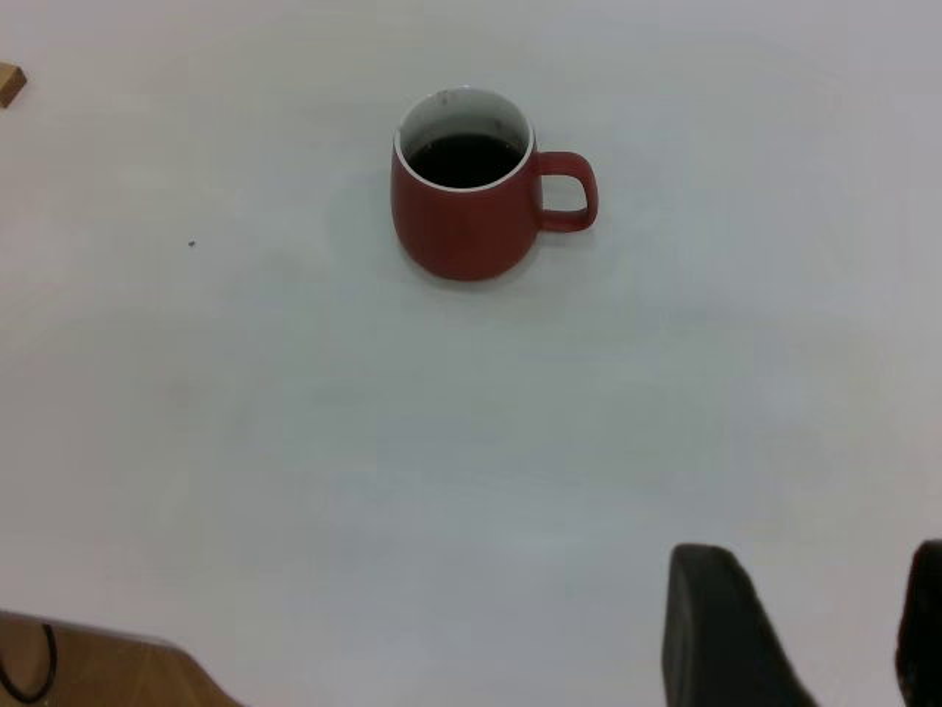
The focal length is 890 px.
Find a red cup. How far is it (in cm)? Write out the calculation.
Location: (459, 227)
Endpoints: (436, 93), (523, 256)
Apparent size = √((523 − 436)² + (256 − 93)²) = 185 px
Real size ≈ 11.1 cm
Distance from the camera = focal length × real size ÷ apparent size = 890 × 11.1 ÷ 185 = 53.4 cm
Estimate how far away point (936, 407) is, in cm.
52.7
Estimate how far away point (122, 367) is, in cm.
54.1
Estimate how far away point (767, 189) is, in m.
0.605
